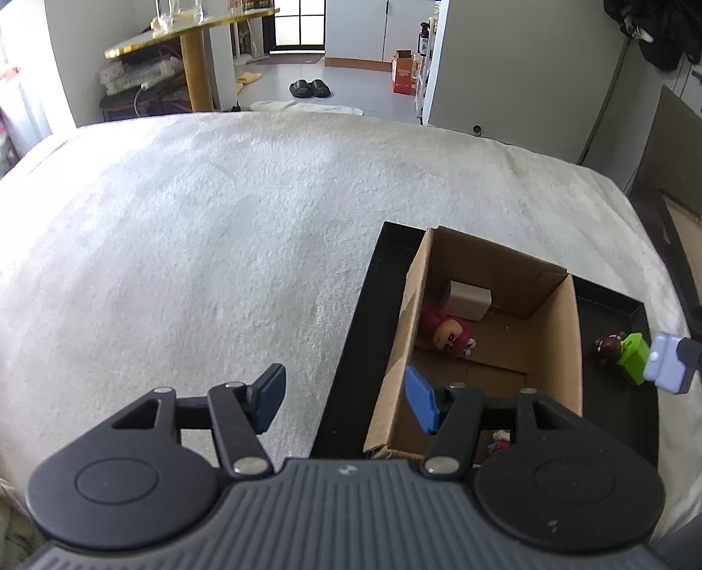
### Which is further into the scene, the cardboard box near 438,272 or the white fuzzy bed cover near 198,240?
It would be the white fuzzy bed cover.

### Which is further into the scene, the surface at 392,410 or the white charger near 469,299?
It would be the white charger near 469,299.

### Which is further into the scene, the surface at 579,92 or the surface at 278,353?
It would be the surface at 579,92.

### Which is further into the scene, the surface at 168,151 or the surface at 158,201?
It would be the surface at 168,151.

### Which is further into the scene, the surface at 244,342 or the surface at 382,127?
It would be the surface at 382,127.

### Using depth, how far is the white fuzzy bed cover near 198,240 from the cardboard box near 438,272 in meters?
I get 0.31 m.

